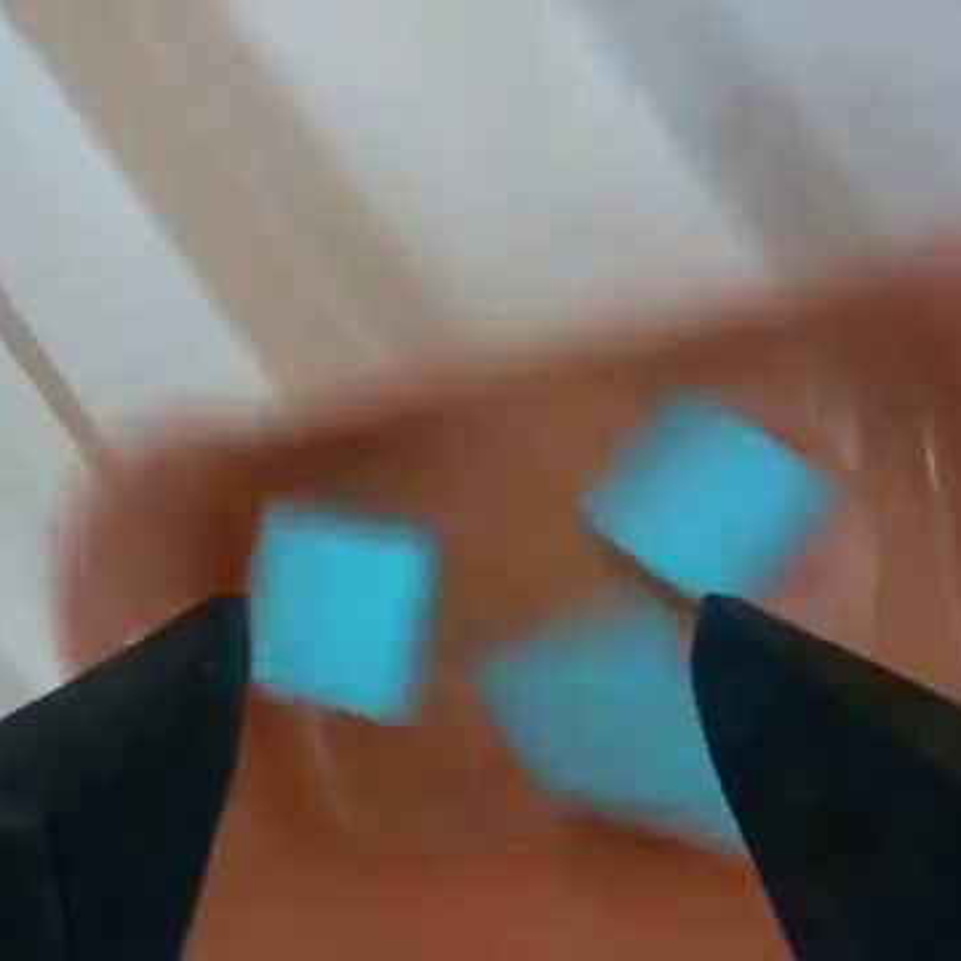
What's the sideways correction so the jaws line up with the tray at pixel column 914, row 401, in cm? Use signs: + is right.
8.5
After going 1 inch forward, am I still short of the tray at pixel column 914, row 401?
Yes.
